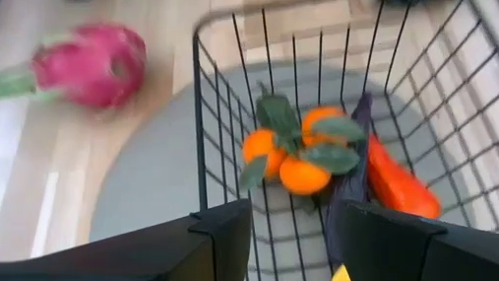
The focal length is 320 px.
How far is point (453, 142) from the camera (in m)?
0.350
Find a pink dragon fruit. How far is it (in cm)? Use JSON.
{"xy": [84, 70], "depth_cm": 34.9}
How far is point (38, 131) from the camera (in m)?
0.417
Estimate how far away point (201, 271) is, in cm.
5.4
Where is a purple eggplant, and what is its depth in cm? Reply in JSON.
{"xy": [351, 183], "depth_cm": 28.5}
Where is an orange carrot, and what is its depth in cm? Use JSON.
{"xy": [402, 192], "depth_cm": 27.5}
